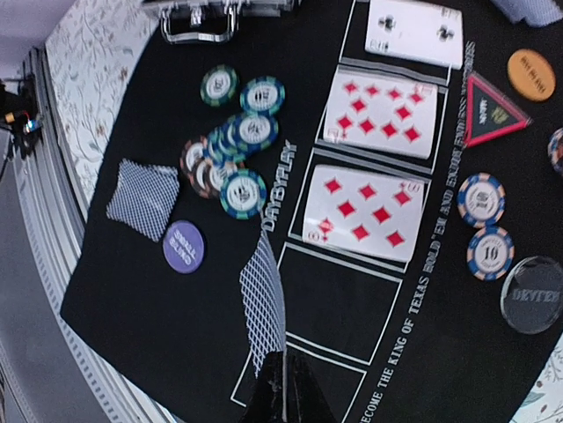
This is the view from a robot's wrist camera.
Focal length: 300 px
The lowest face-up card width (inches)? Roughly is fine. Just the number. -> 3
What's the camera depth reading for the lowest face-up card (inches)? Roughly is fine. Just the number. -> 8
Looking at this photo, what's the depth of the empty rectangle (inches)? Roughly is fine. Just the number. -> 8
